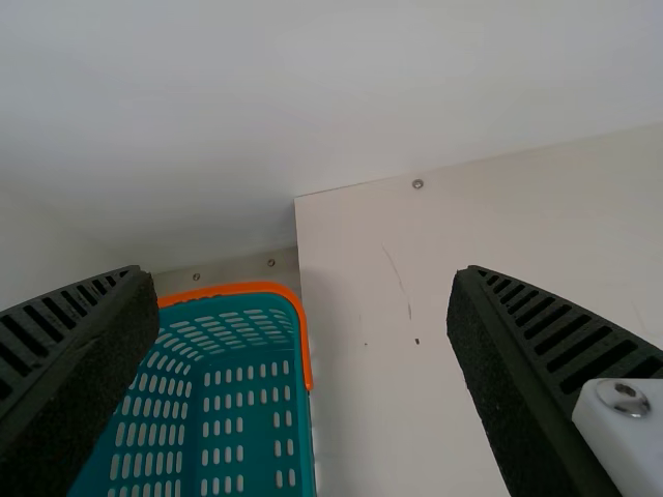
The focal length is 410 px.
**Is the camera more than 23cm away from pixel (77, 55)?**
yes

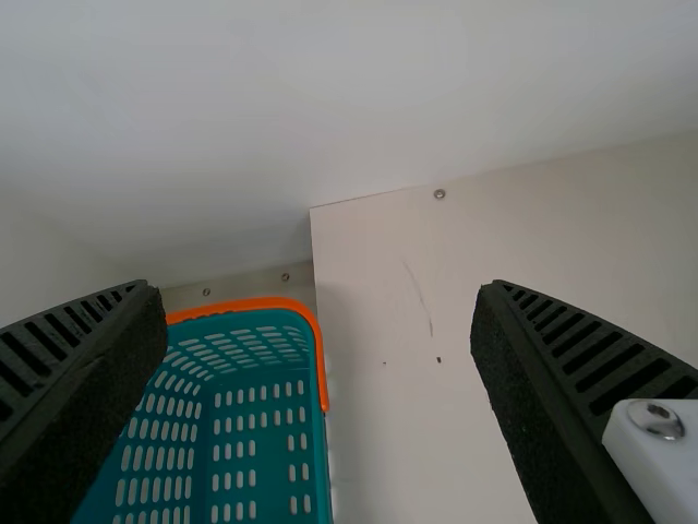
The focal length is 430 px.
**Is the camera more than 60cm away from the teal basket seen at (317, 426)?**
no

